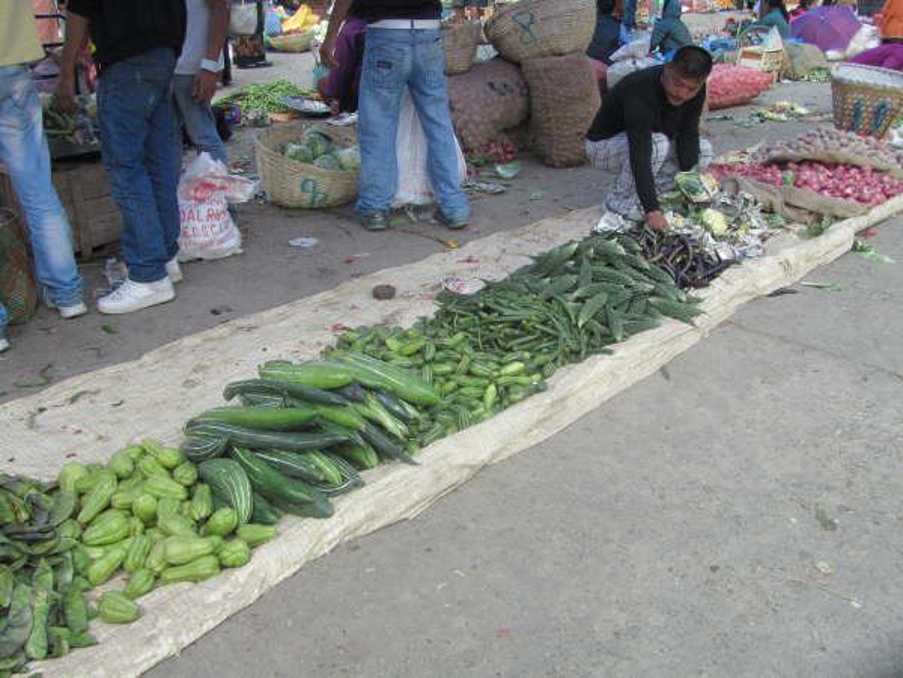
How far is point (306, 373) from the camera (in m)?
2.96
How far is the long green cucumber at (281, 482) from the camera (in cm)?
264.1
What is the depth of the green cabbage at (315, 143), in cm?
621.5
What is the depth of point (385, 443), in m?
2.88
